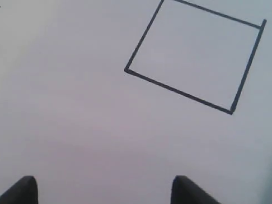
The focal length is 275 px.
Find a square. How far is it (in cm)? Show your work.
Location: (197, 56)
Endpoints: (145, 30), (249, 67)
Span in the image = √((249 − 145)² + (67 − 30)²) = 110 px
True span ≈ 9.7 cm
Distance from the camera = focal length × true span / span in the image = 275 × 9.7 / 110 = 24.2 cm
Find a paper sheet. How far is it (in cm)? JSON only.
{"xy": [91, 112], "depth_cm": 22.9}
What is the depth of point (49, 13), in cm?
27.5
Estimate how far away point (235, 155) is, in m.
0.208
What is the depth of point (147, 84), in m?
0.237
